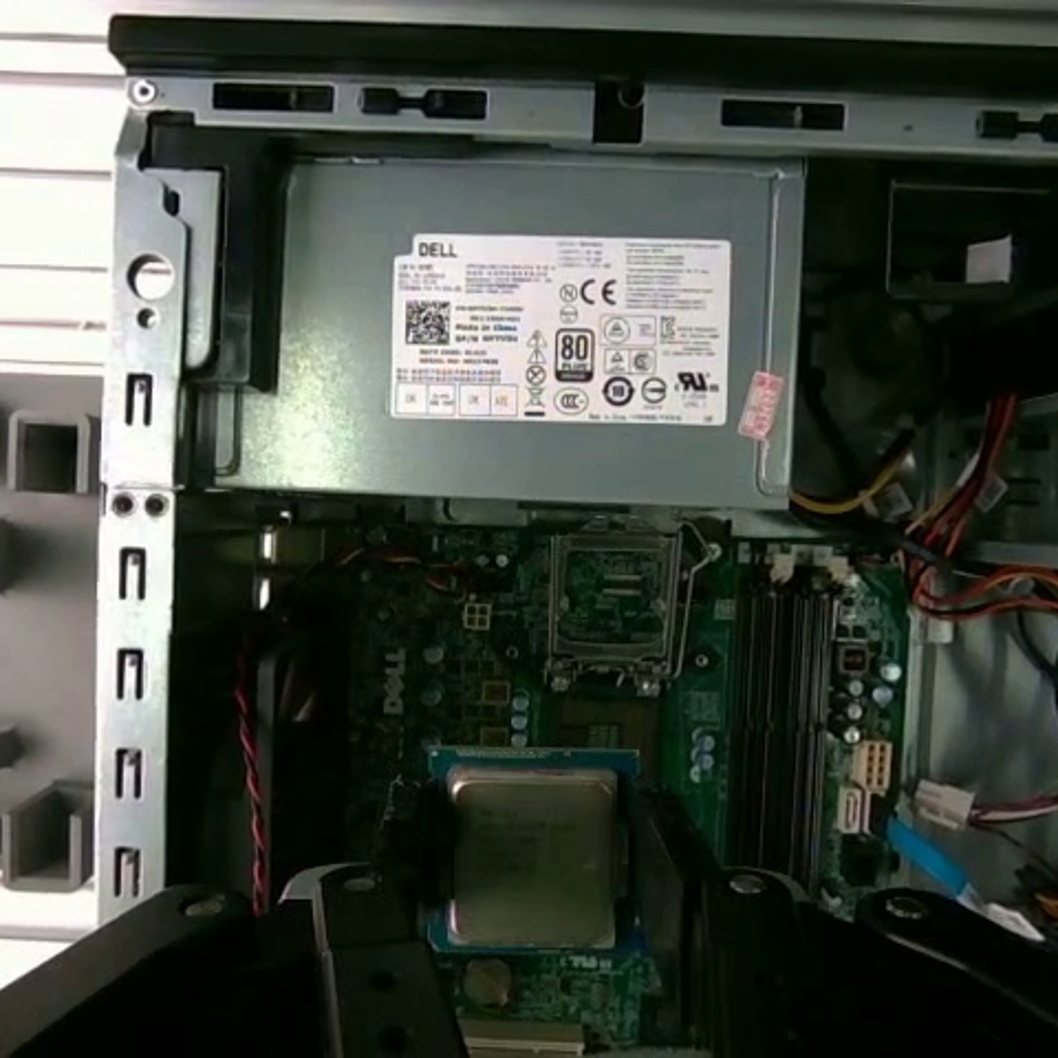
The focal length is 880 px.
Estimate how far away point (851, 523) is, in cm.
33.6
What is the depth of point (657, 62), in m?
0.188
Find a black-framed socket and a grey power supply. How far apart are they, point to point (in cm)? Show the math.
Black-framed socket: at (618, 602), depth ≈ 34.4 cm
Grey power supply: at (527, 318), depth ≈ 20.2 cm
Gap across the image ≈ 8.5 cm
Depth gap = 34.4 - 20.2 = 14.2 cm
Total distance = √(gap across the image² + depth gap²) = √(8.5² + 14.2²) = 16.5 cm
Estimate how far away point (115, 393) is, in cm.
18.9
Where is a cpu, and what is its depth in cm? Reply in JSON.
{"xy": [527, 856], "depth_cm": 15.8}
